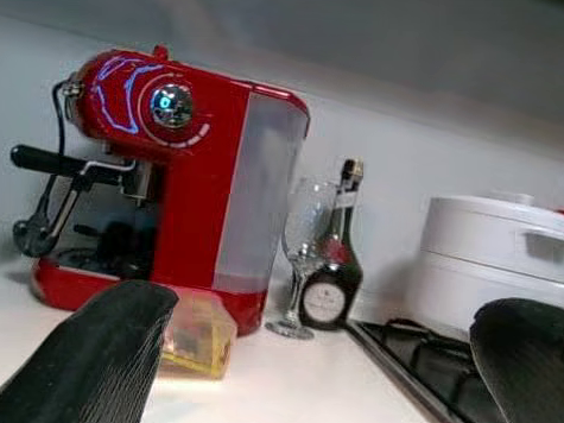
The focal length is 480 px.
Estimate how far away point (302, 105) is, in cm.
55.4
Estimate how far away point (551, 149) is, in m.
0.847
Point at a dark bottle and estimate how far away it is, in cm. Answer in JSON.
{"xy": [330, 290], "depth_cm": 67.1}
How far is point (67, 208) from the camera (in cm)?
52.6
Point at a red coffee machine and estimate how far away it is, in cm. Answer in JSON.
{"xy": [204, 144], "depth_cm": 51.3}
